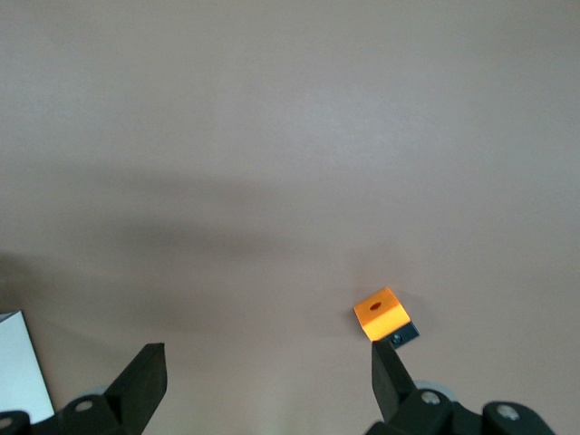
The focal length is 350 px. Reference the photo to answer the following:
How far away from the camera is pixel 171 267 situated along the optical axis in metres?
0.605

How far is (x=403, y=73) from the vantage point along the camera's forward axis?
54.8 cm

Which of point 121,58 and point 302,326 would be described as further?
point 302,326

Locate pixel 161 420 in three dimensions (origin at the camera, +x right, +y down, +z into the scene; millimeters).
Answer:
(-250, 386, 666)

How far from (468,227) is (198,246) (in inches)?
18.16

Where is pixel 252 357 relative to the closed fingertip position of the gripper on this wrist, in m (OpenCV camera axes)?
(-0.062, 0.194, 0.478)

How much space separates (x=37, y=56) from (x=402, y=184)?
611 millimetres

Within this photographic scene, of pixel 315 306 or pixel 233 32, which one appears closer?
pixel 233 32

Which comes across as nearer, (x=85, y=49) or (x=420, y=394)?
(x=420, y=394)

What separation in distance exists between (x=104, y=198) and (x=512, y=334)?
760 millimetres

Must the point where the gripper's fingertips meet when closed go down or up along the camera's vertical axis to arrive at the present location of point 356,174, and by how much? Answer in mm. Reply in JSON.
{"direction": "up", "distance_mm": 133}

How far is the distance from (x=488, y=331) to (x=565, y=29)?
0.511 metres

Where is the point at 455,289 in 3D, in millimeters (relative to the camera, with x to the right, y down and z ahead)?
(289, 125, 619)

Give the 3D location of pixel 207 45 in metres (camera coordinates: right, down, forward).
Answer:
(-0.130, -0.267, 0.538)

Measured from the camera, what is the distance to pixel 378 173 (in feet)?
1.897

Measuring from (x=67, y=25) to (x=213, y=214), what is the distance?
36.1cm

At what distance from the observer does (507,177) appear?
0.581m

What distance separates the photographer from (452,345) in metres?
0.640

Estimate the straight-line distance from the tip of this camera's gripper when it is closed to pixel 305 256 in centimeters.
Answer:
44.2

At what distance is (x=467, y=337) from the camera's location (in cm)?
63.7

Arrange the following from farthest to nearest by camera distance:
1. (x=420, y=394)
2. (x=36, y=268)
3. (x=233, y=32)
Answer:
(x=36, y=268)
(x=233, y=32)
(x=420, y=394)

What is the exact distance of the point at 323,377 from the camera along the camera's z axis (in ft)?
2.136

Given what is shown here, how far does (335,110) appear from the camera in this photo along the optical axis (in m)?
0.558

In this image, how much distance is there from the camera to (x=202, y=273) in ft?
1.995

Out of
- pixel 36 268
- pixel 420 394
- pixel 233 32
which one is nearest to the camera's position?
pixel 420 394

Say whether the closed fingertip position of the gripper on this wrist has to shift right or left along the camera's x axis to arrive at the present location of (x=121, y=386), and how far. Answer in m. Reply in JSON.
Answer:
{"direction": "left", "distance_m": 0.047}

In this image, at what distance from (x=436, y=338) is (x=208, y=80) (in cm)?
59.4
